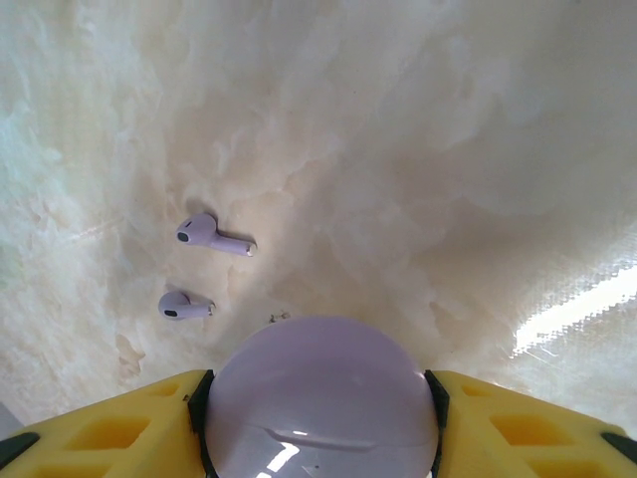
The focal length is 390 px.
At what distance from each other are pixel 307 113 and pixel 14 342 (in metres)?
0.460

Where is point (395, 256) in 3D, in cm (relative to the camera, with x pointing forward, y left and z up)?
(12.8, -2.5, -0.4)

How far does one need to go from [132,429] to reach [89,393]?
365mm

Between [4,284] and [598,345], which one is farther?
[4,284]

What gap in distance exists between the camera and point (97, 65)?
15.7 centimetres

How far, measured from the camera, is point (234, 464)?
77mm

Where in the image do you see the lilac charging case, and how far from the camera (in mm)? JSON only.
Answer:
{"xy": [320, 399], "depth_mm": 73}

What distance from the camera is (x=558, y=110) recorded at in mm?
88

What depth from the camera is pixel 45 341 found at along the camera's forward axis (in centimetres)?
36.1

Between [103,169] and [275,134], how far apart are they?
10.8 centimetres

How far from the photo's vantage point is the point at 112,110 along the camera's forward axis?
6.49 inches

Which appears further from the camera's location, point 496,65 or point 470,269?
point 470,269

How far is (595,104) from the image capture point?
3.33 inches

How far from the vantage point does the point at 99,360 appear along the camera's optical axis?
0.312 metres

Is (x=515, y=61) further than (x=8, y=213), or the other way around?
(x=8, y=213)

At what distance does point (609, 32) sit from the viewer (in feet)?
0.257

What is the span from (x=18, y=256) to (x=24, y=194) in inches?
3.16

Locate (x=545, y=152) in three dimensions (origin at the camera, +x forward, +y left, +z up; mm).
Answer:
(93, -55, 22)
